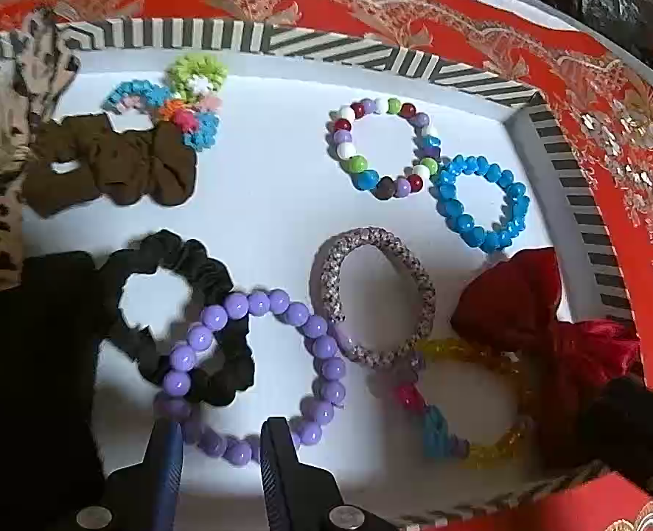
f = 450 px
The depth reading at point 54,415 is 11.0 cm.
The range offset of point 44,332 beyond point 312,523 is 4.6 cm.
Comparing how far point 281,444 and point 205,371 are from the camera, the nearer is point 281,444.
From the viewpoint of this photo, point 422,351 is 19.2 cm away.
